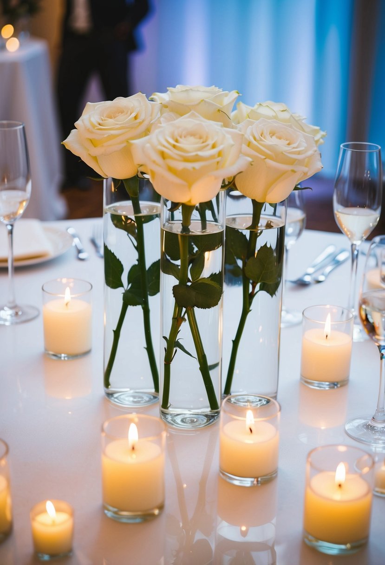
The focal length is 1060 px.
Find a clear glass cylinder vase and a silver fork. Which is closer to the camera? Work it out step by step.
Clear glass cylinder vase: at (192, 311), depth ≈ 93.9 cm
Silver fork: at (325, 271), depth ≈ 135.7 cm
Comparison: 93.9 < 135.7
Closer: clear glass cylinder vase
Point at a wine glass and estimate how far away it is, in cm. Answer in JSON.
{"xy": [356, 203], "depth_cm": 119.1}
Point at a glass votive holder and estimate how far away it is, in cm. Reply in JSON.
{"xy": [337, 498], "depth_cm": 82.7}
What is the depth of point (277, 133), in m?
0.908
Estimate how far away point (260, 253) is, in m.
0.961
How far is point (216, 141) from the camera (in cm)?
85.6
